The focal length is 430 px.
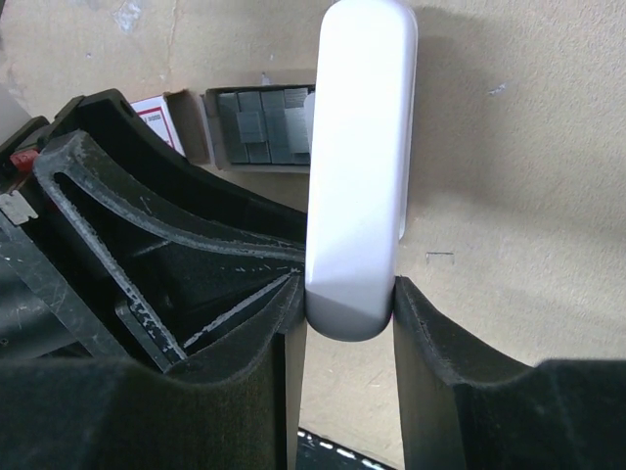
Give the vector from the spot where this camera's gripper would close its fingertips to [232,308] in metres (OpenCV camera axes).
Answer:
(-0.043, 0.010, 0.012)

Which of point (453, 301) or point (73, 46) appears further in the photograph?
point (73, 46)

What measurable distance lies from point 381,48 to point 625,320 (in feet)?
0.506

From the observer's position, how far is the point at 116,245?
138 millimetres

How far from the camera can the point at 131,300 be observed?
0.142 meters

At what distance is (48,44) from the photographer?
268 millimetres

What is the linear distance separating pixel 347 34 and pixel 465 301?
0.137 metres

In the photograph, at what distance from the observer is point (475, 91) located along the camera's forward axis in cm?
16.6

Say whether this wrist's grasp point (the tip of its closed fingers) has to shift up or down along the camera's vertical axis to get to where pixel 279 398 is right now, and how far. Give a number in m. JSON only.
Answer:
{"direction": "down", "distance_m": 0.017}

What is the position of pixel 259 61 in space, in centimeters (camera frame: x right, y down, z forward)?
(-2.5, -8.2, 20.6)

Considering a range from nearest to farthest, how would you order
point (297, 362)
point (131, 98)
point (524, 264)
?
point (297, 362), point (524, 264), point (131, 98)

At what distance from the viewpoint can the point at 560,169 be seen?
0.161 metres

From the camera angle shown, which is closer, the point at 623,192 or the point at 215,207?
the point at 623,192

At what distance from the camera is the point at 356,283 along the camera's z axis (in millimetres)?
128

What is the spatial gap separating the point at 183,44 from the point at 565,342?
9.33 inches

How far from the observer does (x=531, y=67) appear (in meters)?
0.153

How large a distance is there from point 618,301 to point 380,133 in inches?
5.23

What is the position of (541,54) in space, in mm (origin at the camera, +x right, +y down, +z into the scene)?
(85, -67, 150)

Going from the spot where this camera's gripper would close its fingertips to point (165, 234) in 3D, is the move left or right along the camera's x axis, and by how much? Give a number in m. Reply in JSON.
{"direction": "left", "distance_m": 0.058}

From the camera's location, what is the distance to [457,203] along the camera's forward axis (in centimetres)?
18.6

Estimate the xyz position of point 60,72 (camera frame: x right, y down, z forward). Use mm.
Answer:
(-152, -98, 272)

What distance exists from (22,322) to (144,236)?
0.169 feet

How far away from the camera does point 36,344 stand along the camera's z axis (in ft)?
0.511

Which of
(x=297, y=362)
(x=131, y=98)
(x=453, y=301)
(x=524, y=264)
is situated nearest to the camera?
(x=297, y=362)

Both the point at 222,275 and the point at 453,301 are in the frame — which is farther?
the point at 453,301

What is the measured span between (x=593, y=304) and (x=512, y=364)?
134 millimetres

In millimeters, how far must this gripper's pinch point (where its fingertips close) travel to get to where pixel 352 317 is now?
21
